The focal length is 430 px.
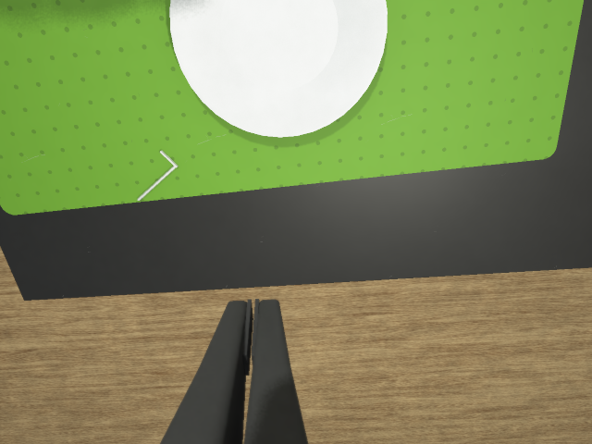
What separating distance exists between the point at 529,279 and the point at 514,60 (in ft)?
4.80

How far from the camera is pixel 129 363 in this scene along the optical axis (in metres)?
1.76

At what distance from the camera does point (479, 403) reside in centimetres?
191.4

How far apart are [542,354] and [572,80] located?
175.3cm

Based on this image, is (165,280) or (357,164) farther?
(165,280)

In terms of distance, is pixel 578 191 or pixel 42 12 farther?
pixel 578 191

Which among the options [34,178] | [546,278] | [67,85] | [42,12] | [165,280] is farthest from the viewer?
[546,278]

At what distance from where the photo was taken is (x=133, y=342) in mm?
1706

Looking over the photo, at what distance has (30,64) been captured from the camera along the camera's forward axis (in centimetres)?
35.5

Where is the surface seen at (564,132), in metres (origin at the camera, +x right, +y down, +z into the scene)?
(0.246, -0.082, 0.392)

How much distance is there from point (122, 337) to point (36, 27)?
155.7 centimetres

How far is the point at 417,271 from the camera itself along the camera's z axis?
0.46 m

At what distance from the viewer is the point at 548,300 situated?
165.0 cm

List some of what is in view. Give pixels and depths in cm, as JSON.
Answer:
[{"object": "plate", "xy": [278, 58], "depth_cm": 35.3}, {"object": "hex key", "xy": [162, 178], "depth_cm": 40.1}]

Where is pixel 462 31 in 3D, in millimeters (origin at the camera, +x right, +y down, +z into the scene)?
(137, -156, 350)

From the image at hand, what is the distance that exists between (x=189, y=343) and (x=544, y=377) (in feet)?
4.98

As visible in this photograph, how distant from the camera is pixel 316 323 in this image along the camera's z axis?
1.68 metres

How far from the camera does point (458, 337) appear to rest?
1728 millimetres
